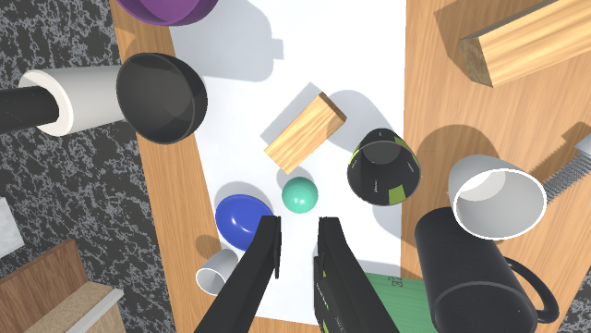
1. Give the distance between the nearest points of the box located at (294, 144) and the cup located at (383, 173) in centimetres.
2.4
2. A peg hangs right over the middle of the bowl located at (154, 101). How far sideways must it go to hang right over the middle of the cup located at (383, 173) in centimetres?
24.1
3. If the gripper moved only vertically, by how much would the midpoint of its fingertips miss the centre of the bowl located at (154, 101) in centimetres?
19.6
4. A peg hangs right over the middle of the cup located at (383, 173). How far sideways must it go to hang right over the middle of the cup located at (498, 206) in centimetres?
10.1
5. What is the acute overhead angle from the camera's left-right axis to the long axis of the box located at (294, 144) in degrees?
47
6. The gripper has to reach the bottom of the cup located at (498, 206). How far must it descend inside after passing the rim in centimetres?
5.6
